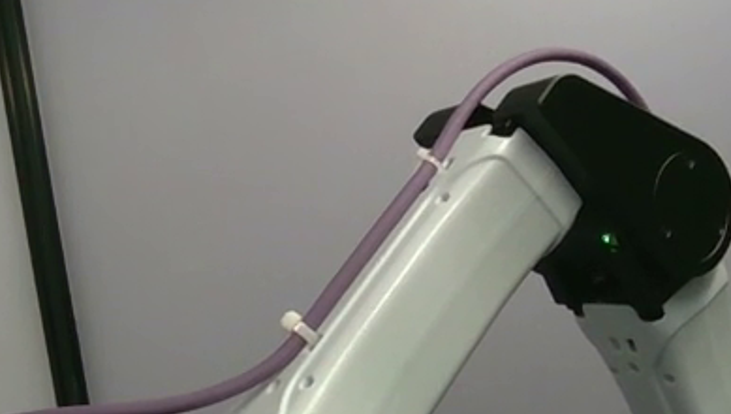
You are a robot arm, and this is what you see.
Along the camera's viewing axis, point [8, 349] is 92.4 centimetres out.
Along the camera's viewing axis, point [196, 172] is 92.8 centimetres out.
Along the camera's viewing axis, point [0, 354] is 91.1 centimetres out.
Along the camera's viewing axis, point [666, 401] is 38.6 centimetres out.
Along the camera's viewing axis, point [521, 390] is 81.6 centimetres out.
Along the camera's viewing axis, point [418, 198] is 34.0 centimetres out.
